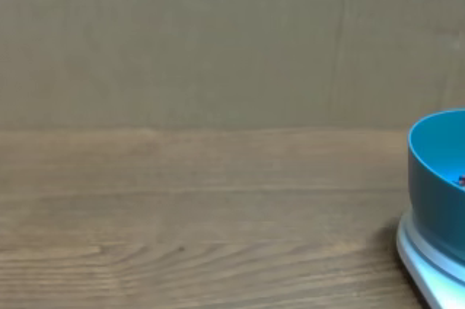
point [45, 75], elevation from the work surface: 6.9 centimetres.
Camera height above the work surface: 24.5 centimetres.
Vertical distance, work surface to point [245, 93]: 4.4 centimetres.
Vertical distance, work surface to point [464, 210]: 8.8 centimetres.
